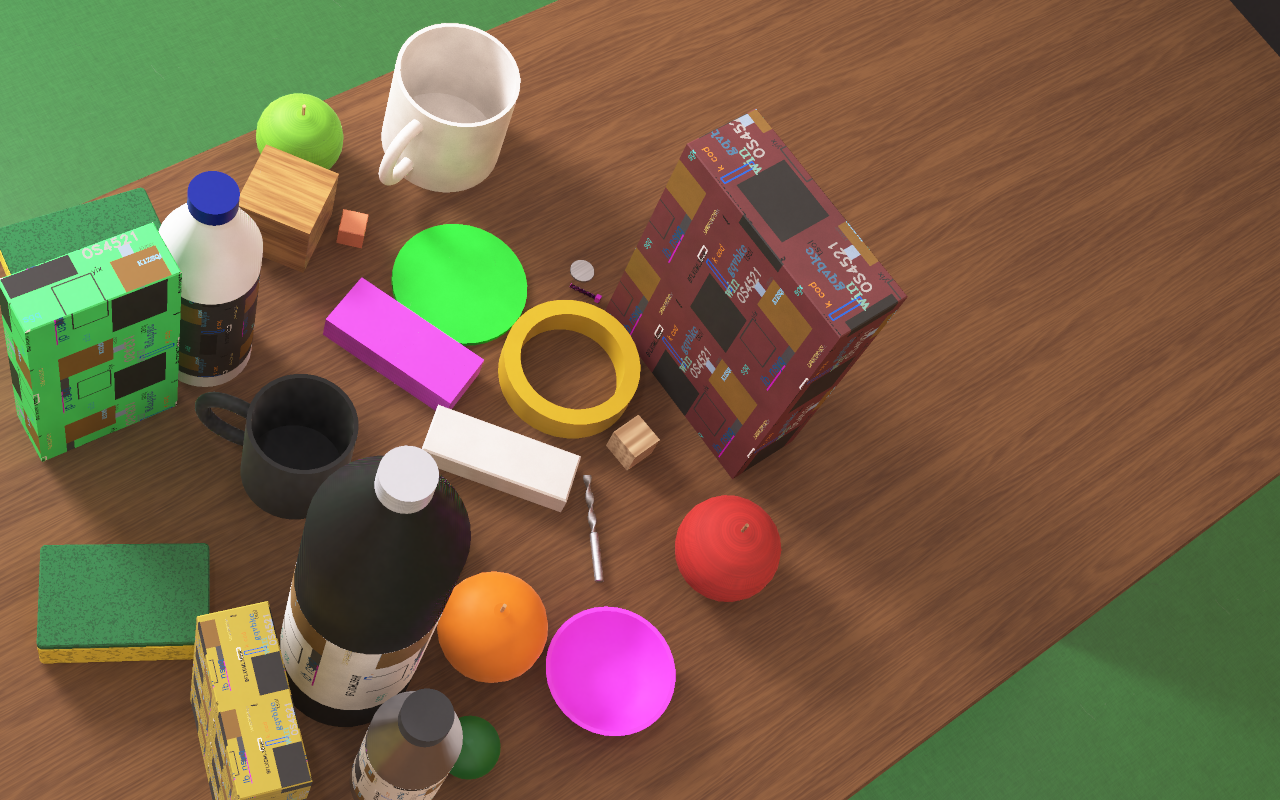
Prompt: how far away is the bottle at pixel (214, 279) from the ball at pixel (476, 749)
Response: 332 mm

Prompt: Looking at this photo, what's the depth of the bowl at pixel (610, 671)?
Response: 1159 mm

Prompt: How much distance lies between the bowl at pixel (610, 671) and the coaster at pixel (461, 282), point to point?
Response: 306 mm

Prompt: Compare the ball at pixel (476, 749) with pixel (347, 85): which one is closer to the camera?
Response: The ball at pixel (476, 749)

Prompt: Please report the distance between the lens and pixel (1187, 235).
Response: 1459 mm

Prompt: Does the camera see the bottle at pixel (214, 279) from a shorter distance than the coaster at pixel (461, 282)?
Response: Yes

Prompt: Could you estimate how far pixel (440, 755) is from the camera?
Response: 983 mm

